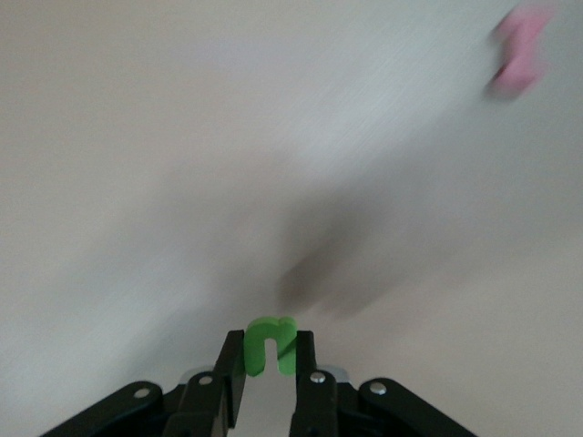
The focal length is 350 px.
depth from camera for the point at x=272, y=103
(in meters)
0.170 meters
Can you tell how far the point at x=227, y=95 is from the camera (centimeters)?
17.1 centimeters
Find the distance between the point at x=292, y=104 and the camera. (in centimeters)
17.0 centimeters
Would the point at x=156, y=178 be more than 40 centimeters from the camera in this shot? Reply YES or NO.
NO
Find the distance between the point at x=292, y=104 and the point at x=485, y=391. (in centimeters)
18.0 centimeters
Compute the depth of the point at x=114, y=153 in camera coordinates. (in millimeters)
179 millimeters
